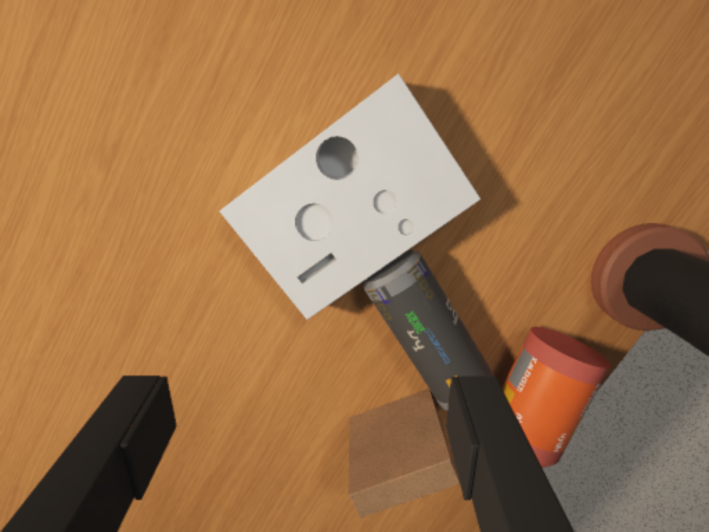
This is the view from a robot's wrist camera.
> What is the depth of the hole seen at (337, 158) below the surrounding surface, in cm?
3cm.
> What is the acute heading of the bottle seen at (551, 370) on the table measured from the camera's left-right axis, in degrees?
71 degrees.
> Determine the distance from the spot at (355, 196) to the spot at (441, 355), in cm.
14cm.
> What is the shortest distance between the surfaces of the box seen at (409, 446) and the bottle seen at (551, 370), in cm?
4cm.
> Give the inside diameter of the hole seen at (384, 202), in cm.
2cm.
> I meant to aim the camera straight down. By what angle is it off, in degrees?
15 degrees.
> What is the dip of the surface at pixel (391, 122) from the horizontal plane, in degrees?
0 degrees.
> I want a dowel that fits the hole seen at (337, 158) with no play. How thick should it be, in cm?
3cm.
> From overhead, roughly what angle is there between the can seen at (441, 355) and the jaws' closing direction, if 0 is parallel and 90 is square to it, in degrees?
58 degrees.
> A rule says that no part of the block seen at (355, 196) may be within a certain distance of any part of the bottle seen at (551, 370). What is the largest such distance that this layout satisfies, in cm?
12cm.
